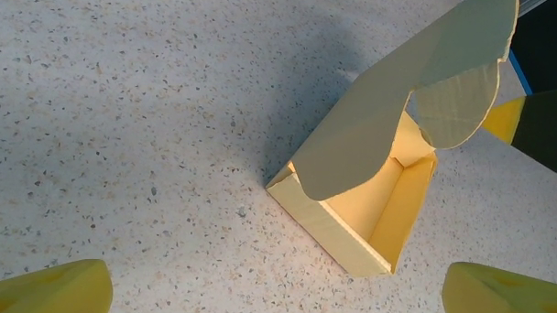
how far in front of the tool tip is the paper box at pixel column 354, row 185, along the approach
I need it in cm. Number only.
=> 9.2
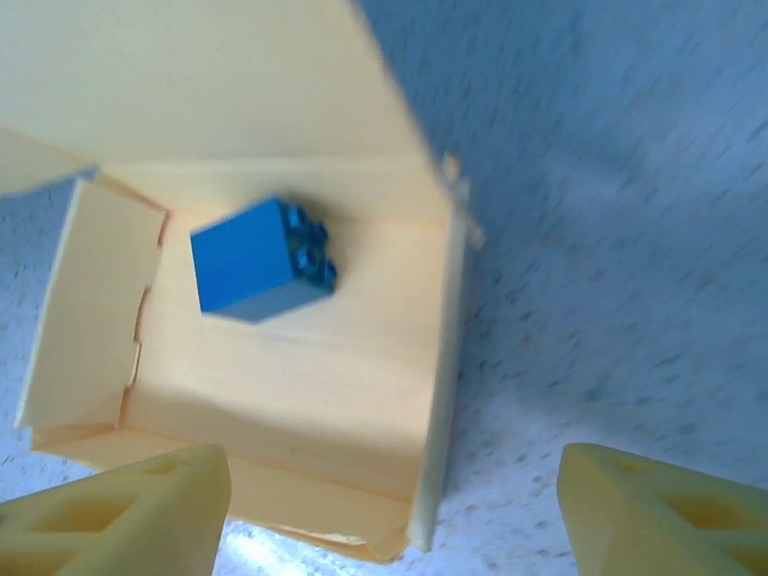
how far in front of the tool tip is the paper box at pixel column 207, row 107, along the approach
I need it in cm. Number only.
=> 6.1
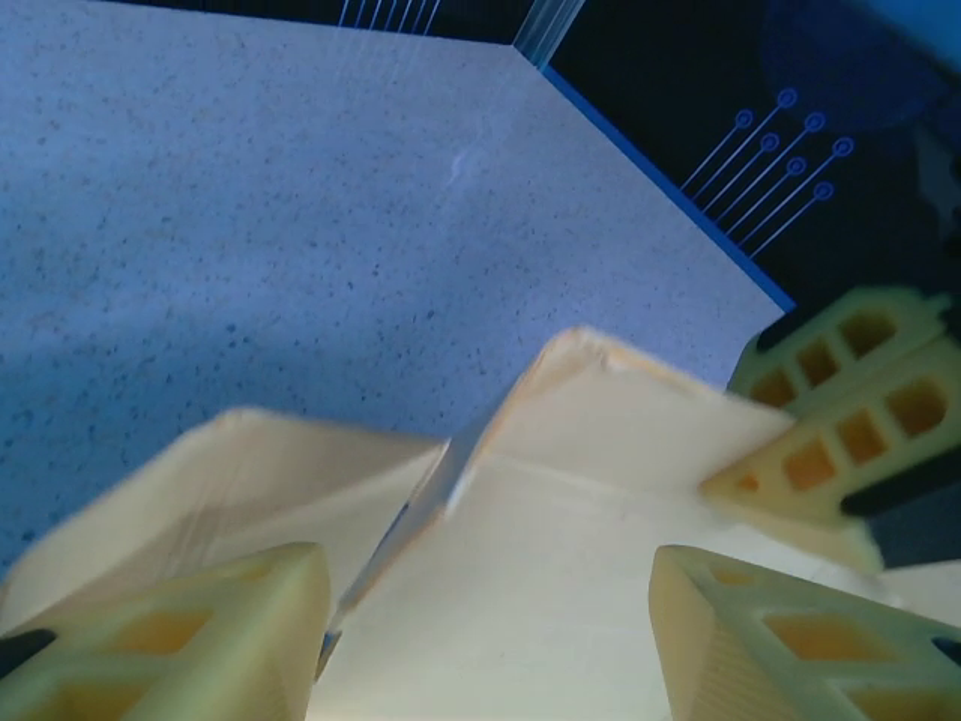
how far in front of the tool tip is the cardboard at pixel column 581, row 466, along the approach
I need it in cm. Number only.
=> 3.5
